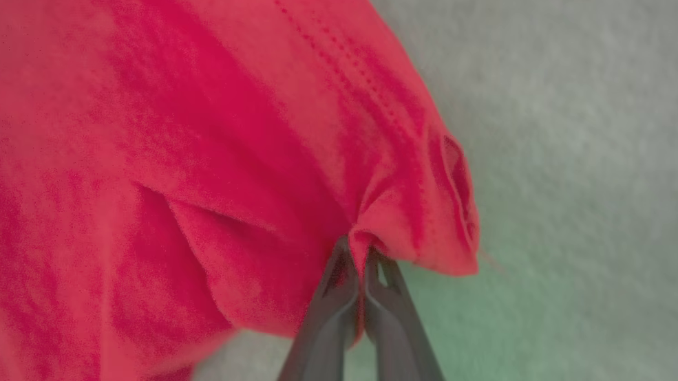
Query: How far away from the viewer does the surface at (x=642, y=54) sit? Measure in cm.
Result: 10.7 centimeters.
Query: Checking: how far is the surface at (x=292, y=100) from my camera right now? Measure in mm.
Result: 106 millimeters.
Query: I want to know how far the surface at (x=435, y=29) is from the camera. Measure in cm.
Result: 10.8 centimeters.
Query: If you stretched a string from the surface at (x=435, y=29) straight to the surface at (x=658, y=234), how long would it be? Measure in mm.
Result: 102 millimeters.
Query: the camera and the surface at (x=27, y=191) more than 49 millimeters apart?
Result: Yes.
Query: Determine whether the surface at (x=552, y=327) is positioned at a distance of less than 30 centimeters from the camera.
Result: Yes.
